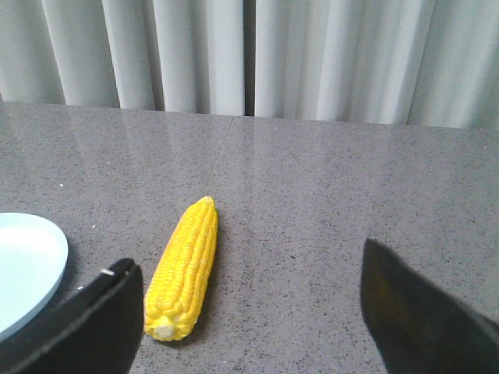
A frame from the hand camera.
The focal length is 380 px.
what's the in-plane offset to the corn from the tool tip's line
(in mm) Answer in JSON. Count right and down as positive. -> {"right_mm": -61, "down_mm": 123}
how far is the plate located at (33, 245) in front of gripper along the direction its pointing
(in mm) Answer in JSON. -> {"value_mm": 261}
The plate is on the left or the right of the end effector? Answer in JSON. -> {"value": "left"}
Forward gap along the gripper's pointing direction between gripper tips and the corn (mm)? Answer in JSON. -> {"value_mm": 151}
